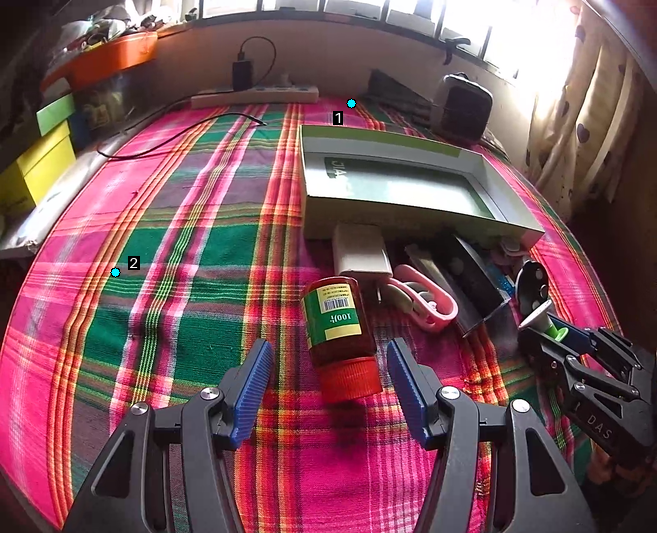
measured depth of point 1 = 44.9 cm
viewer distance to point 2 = 13.9 cm
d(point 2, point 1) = 52.8 cm
